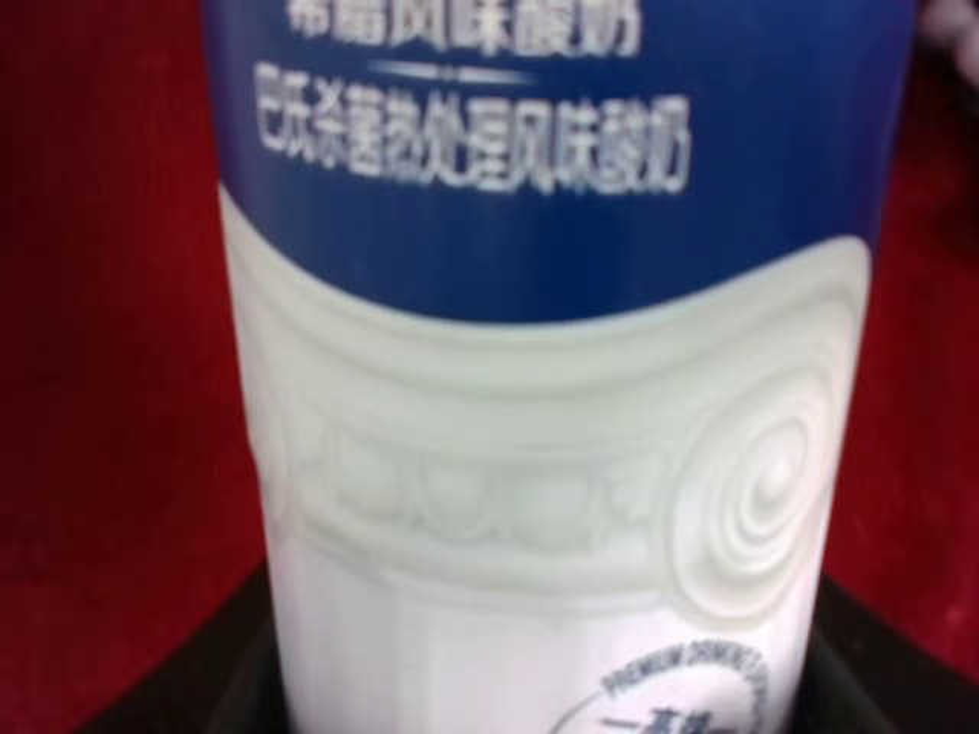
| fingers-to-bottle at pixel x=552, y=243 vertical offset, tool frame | 5.7 centimetres up |
